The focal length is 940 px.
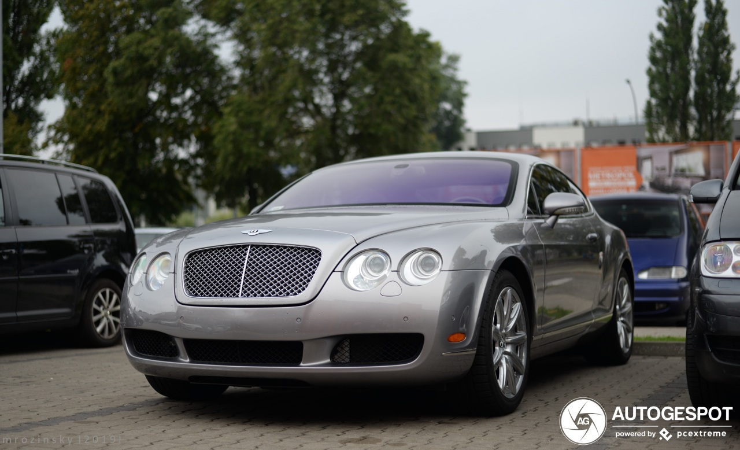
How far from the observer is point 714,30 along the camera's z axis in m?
44.2

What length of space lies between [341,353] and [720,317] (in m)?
1.84

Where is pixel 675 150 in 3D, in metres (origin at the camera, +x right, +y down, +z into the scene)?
(10.41, -2.55, 31.89)

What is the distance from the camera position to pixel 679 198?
40.1 ft

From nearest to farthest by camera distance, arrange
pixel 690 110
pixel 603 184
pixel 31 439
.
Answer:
1. pixel 31 439
2. pixel 603 184
3. pixel 690 110

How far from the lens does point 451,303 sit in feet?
15.3

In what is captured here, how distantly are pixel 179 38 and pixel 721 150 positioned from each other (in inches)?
801

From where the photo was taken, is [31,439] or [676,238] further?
[676,238]

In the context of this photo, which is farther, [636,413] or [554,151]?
[554,151]

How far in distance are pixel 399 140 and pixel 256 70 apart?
239 inches

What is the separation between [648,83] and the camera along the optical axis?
45.6 metres

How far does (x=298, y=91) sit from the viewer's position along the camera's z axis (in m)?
34.1

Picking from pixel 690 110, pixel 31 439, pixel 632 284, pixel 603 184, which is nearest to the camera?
pixel 31 439

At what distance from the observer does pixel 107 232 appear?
31.8 ft

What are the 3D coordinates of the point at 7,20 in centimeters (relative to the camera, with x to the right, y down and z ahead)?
(-1307, -737, 3378)

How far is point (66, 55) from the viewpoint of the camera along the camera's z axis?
118 ft

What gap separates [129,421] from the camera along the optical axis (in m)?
5.05

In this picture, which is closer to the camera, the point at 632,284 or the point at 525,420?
the point at 525,420

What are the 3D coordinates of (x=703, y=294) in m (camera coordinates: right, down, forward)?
(1.61, 0.33, 4.53)

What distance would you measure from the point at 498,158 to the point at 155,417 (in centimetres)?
290

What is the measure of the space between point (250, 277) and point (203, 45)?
33727mm

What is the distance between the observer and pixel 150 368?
523 cm

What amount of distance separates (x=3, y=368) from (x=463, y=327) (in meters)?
4.68
